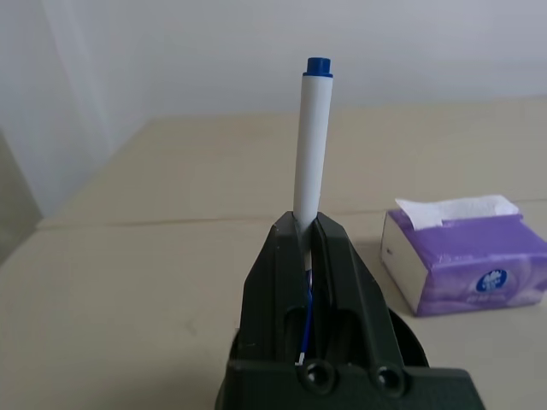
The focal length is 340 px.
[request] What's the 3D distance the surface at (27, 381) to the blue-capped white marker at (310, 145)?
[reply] 296 mm.
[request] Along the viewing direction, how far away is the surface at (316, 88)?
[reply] 104 mm.
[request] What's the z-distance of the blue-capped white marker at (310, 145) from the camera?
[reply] 111 mm.
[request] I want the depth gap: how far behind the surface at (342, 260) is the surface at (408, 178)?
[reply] 437 mm.
